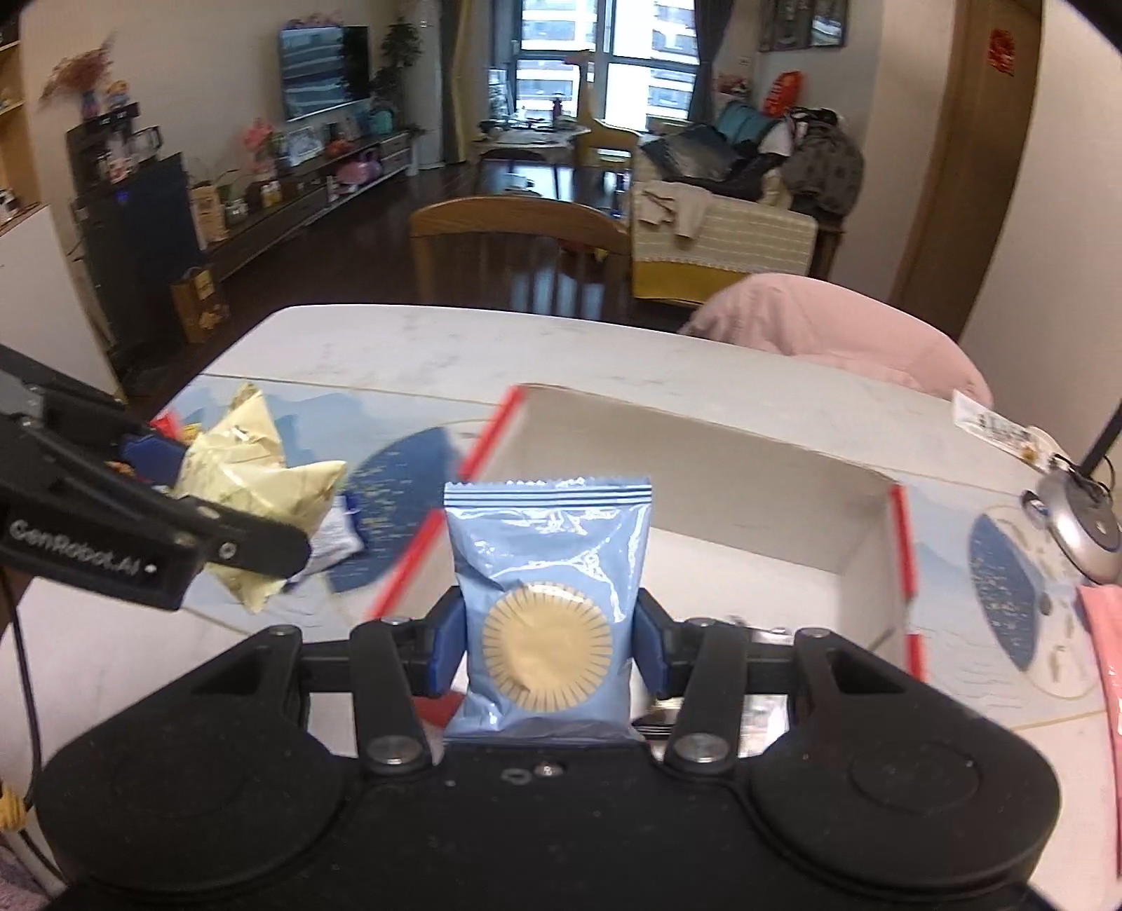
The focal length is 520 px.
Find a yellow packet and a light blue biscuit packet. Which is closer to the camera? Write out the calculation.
Yellow packet: pixel (245, 483), depth ≈ 15.2 cm
Light blue biscuit packet: pixel (548, 560), depth ≈ 13.1 cm
Compare the depths: 13.1 < 15.2
Answer: light blue biscuit packet
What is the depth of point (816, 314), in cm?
69.6
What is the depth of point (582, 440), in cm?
36.9
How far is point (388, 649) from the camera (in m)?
0.084
